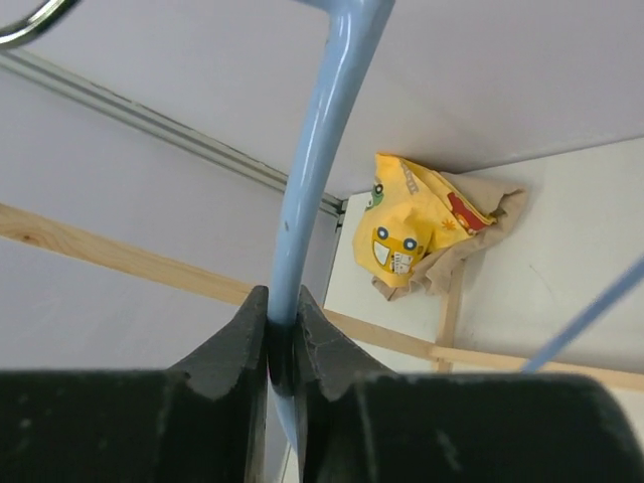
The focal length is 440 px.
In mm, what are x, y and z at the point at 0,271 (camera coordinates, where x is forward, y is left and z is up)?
(603, 479, -44)

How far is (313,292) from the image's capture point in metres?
0.918

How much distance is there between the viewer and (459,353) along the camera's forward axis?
55.8 cm

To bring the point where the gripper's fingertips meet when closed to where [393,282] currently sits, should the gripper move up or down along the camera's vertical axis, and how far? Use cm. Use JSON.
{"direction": "down", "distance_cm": 4.3}

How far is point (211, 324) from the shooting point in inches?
31.37

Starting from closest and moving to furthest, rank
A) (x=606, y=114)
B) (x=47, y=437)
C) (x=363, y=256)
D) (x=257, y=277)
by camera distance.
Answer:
(x=47, y=437), (x=606, y=114), (x=363, y=256), (x=257, y=277)

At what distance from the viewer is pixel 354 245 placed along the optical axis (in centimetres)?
72.9

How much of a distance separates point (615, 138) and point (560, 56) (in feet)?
0.517

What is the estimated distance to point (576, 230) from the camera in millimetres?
528

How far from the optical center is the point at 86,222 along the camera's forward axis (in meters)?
0.676

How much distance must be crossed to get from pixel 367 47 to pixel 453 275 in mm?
564

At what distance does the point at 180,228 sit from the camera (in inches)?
30.23

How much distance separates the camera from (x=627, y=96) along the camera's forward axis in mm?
458

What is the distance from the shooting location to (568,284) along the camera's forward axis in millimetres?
516

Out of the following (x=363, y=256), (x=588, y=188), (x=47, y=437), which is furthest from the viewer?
(x=363, y=256)

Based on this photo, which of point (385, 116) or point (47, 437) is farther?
point (385, 116)

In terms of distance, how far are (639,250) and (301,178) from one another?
1.658 feet

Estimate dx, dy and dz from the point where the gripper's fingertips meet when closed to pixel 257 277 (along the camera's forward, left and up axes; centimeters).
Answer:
(70.6, 11.5, -5.3)

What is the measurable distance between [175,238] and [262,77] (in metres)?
0.339

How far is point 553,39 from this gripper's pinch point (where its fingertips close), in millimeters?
397

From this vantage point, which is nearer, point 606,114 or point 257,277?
point 606,114

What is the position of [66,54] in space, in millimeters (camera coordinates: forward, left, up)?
(616, 382, 280)

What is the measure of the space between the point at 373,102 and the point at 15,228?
432 mm

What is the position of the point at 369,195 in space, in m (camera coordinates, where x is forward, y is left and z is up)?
(0.852, -0.090, 0.088)

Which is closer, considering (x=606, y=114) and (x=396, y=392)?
(x=396, y=392)

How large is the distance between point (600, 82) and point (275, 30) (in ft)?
1.093

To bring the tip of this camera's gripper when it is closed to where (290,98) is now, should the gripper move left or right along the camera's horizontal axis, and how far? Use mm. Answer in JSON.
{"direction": "left", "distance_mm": 30}
